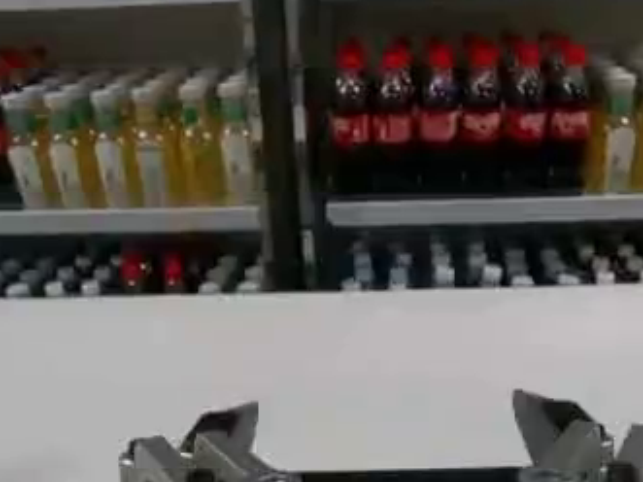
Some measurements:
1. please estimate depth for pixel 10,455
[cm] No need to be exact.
about 40 centimetres
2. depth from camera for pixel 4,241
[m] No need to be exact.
about 1.41 metres
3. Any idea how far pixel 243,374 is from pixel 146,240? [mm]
about 894 millimetres
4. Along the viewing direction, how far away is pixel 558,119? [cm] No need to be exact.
about 102 centimetres
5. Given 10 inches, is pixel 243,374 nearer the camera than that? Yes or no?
no
